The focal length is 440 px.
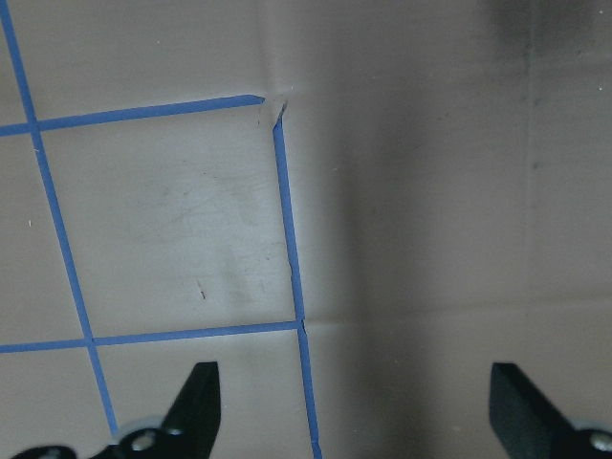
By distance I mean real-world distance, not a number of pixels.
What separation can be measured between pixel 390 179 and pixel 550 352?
261 millimetres

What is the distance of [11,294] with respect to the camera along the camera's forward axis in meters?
0.481

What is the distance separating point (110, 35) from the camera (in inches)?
16.09

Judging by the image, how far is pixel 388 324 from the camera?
0.477 meters

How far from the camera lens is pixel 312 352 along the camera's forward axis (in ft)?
1.602

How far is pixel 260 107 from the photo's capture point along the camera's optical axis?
422mm

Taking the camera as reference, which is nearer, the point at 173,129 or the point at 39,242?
the point at 173,129

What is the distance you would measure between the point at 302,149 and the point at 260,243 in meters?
0.106

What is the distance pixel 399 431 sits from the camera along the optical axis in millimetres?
512

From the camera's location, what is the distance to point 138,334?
1.606ft

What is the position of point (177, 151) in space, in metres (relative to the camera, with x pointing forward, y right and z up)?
(0.435, -0.131, 0.076)

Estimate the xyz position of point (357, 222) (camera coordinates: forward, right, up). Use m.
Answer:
(0.448, 0.048, 0.006)

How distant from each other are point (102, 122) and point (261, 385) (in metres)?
0.325

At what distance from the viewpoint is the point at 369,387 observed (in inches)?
19.60

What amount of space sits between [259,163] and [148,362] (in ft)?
0.853

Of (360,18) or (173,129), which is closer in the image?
(360,18)

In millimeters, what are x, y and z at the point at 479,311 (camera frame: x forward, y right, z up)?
(469, 180, -88)

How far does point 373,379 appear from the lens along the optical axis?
19.48 inches

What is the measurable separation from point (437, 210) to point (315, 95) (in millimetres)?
165

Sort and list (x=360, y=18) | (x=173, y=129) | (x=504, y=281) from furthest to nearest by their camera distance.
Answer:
(x=504, y=281)
(x=173, y=129)
(x=360, y=18)

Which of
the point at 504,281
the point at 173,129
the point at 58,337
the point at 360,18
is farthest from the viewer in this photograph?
the point at 58,337

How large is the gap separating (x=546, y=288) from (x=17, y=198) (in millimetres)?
554
